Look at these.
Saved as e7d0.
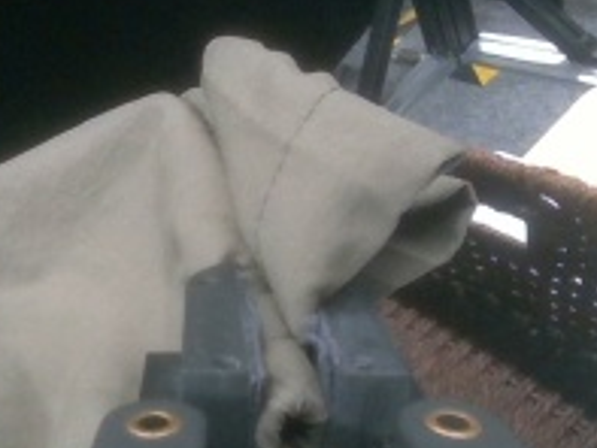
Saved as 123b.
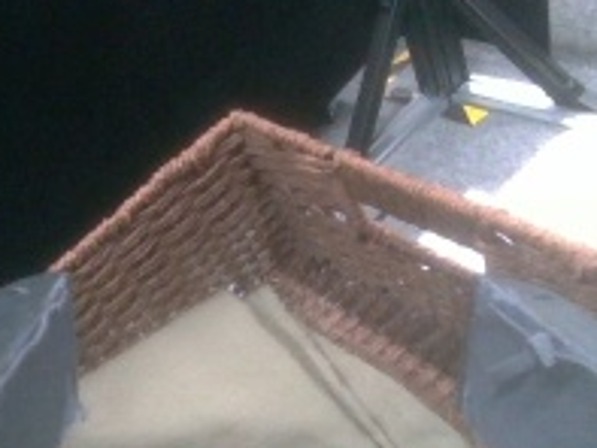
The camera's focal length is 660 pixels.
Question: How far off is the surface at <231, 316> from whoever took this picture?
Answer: Approx. 382 mm

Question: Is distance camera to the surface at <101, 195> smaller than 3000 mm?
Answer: Yes

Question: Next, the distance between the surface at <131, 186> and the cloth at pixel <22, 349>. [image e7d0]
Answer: Approx. 45 mm

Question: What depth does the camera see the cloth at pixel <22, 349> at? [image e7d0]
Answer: Approx. 141 mm

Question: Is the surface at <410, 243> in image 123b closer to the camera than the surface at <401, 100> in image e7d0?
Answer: Yes

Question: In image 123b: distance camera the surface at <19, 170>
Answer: Approx. 1002 mm

